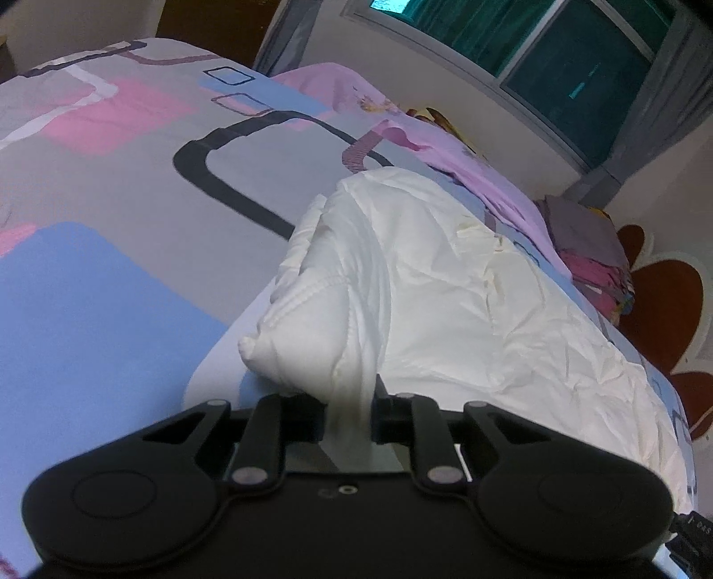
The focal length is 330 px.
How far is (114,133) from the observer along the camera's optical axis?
0.761 ft

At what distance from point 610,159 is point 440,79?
40.24 inches

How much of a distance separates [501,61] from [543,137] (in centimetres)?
47.2

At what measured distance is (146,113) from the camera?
0.269 m

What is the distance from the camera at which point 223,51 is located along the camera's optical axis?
1352 mm

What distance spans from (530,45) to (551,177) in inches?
29.91

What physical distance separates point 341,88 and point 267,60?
33.68 inches

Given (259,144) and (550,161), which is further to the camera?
(550,161)

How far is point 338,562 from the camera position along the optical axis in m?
0.039

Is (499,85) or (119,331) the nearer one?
(119,331)

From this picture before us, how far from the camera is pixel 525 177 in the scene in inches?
61.27

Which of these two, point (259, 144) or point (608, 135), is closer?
point (259, 144)

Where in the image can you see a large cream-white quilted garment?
[446,312]

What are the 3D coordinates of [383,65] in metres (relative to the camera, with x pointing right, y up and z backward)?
(0.168, 1.187, -1.347)

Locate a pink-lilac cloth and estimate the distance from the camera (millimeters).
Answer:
[446, 147], 646 millimeters

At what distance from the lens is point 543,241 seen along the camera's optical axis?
66.3 cm

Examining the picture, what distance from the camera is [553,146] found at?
141.3 cm

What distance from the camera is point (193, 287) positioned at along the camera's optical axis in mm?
199

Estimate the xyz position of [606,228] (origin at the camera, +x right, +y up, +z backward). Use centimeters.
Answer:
(129.5, 37.3, -127.7)
